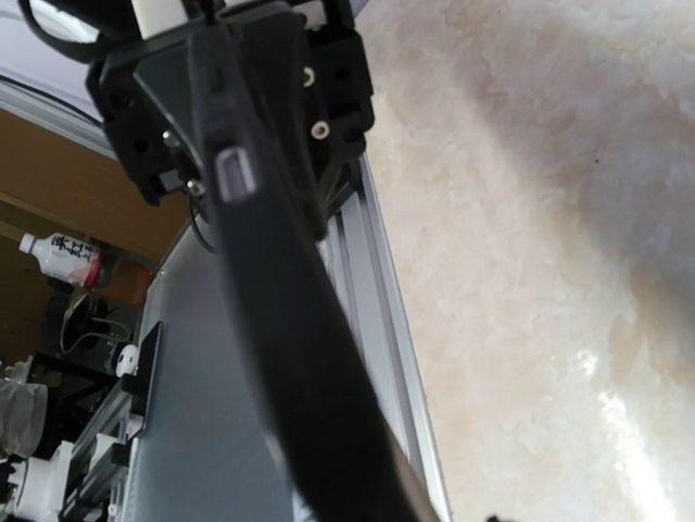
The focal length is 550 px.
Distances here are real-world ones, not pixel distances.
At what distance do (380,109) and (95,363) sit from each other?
3522 millimetres

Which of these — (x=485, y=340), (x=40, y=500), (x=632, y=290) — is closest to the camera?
(x=632, y=290)

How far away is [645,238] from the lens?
219 mm

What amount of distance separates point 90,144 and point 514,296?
63.6cm

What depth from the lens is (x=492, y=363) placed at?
10.44 inches

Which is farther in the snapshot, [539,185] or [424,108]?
[424,108]

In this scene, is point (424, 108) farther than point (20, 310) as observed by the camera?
No

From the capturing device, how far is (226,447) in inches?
18.14

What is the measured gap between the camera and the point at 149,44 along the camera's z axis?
0.179 m

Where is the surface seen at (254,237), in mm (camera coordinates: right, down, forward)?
(-11, -3, 72)

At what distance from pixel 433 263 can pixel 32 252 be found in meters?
0.762

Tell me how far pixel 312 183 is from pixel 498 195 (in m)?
0.194

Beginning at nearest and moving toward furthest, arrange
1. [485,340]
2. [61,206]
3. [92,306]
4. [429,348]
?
[485,340] → [429,348] → [61,206] → [92,306]

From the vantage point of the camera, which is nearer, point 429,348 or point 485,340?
point 485,340

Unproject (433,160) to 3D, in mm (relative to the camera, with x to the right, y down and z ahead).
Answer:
(63, -69, 373)

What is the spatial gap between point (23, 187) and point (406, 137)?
1375 mm

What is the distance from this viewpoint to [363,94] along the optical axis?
0.213 meters

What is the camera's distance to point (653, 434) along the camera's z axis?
186mm

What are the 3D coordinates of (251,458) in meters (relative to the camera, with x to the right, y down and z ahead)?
(-0.071, 0.155, 0.419)

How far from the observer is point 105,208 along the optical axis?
1.514 metres

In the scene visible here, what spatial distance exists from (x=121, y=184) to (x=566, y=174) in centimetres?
145.0

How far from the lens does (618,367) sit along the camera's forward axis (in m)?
0.209

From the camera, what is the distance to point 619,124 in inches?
9.90
